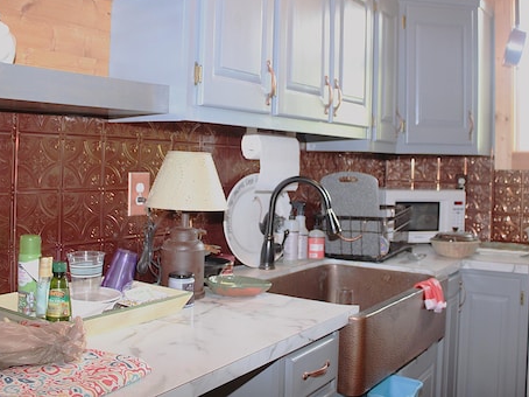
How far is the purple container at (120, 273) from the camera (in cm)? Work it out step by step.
Edges: (129, 249), (114, 289)
Physical span: about 12.3 cm
Span in the image = sqrt((129 - 114)^2 + (289 - 249)^2) = 43 px
Focal length: about 640 px
Depth = focal length * physical span / span in the image = 640 * 12.3 / 43 = 183.1 cm
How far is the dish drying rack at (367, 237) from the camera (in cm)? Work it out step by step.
Edges: (326, 245), (409, 245)
Physical span: about 35.7 cm
Span in the image = 409 - 326 = 83 px
Depth = focal length * physical span / span in the image = 640 * 35.7 / 83 = 275.3 cm
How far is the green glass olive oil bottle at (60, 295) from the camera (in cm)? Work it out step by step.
Edges: (58, 261), (58, 321)
Physical span: about 13.5 cm
Span in the image = 321 - 261 = 60 px
Depth = focal length * physical span / span in the image = 640 * 13.5 / 60 = 144.0 cm
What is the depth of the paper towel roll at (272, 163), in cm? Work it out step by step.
Edges: (241, 149), (300, 149)
Physical span: about 23.9 cm
Span in the image = 300 - 241 = 59 px
Depth = focal length * physical span / span in the image = 640 * 23.9 / 59 = 259.3 cm
